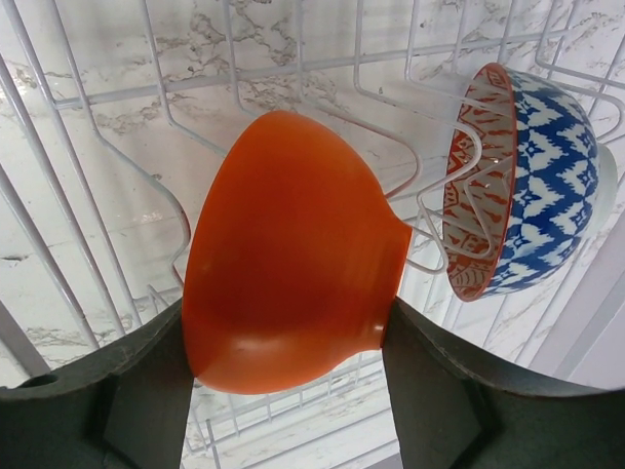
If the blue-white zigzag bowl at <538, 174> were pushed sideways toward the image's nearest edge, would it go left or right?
right

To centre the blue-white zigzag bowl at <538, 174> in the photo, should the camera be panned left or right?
right

